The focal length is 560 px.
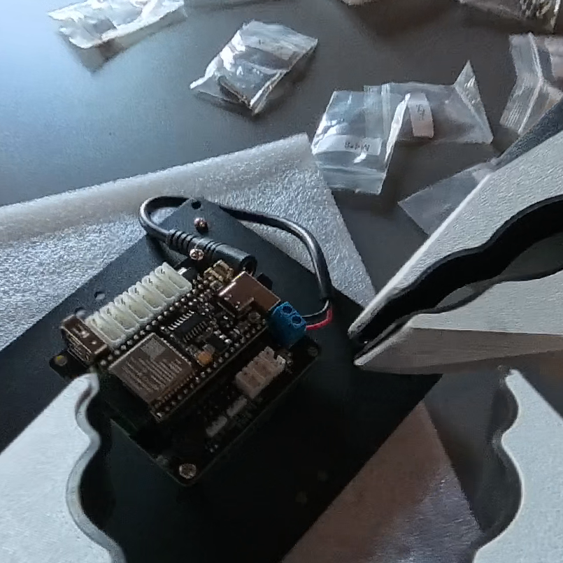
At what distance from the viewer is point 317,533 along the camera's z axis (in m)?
0.173

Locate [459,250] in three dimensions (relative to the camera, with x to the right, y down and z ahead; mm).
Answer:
(53, -6, 170)

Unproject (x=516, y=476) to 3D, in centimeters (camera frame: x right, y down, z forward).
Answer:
(4.0, 3.3, 8.8)

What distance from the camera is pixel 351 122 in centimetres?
29.4

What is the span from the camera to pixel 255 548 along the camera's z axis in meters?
0.164

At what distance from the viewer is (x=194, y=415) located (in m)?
0.171

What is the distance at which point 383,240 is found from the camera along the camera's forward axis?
0.834 ft

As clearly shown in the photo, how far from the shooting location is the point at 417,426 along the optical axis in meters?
0.196

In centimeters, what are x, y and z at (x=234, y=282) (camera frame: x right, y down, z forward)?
(-1.5, 0.3, 19.1)

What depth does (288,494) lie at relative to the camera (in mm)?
175

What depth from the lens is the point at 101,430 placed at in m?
0.126

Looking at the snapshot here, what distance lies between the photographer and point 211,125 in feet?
0.993

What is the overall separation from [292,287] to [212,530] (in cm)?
9.9
